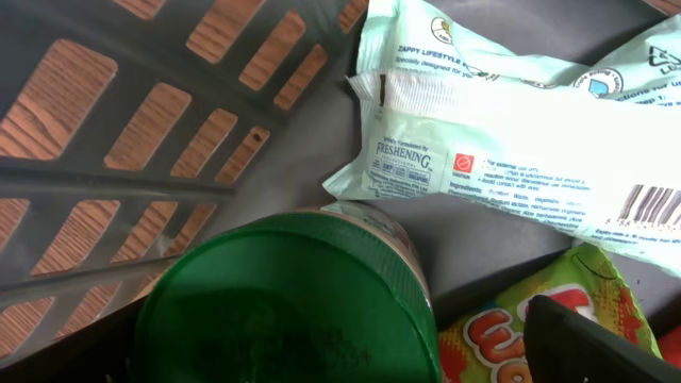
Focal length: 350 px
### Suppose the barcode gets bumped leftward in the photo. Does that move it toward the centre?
Yes.

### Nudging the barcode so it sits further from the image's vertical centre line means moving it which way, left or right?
Right.

